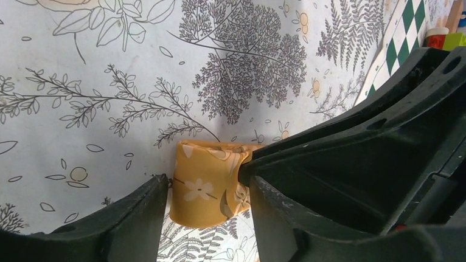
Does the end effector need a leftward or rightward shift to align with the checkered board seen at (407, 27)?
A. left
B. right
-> B
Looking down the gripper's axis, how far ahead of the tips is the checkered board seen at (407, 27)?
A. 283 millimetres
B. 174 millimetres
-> A
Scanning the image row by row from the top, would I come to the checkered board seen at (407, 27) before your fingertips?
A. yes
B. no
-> A
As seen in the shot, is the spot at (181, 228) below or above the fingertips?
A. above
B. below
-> B
